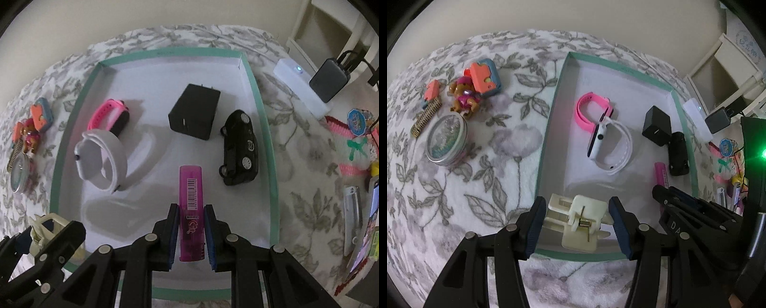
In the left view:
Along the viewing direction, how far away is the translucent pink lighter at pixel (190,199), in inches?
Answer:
5 in.
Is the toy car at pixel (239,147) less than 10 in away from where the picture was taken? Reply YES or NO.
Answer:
YES.
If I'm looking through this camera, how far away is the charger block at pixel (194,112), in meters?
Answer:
0.14 m.
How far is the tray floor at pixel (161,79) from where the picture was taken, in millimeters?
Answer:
198 mm.
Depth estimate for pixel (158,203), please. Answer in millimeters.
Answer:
140 mm.
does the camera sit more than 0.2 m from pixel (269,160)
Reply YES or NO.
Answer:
NO.
